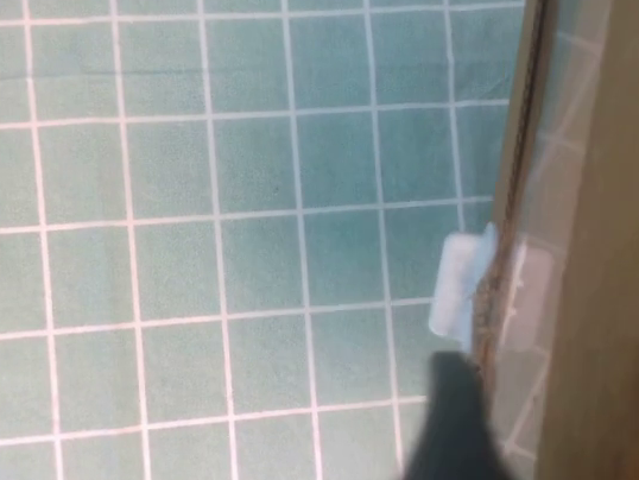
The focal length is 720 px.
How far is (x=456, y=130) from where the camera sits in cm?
36.2

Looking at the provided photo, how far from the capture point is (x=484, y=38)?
365 millimetres

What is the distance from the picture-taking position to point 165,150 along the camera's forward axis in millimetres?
349

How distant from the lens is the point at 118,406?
1.110 feet

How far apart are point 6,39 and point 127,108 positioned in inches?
2.50

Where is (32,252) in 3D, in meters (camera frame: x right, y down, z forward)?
(-0.134, 0.006, 0.340)

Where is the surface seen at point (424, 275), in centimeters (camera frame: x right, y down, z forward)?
(5.2, 1.7, 35.6)

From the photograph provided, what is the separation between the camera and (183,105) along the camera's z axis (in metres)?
0.35

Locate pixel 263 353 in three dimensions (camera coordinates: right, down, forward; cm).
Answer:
(-2.7, 5.5, 34.6)

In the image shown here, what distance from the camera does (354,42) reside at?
1.181ft

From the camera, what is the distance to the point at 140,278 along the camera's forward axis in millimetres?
344

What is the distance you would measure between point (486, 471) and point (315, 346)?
270 mm

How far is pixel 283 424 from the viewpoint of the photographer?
0.34 meters

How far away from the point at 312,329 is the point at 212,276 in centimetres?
5.5

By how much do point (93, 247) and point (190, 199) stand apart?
0.05 meters

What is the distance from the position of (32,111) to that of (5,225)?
0.06 metres

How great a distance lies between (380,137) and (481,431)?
11.16 inches

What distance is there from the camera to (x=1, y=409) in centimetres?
33.4
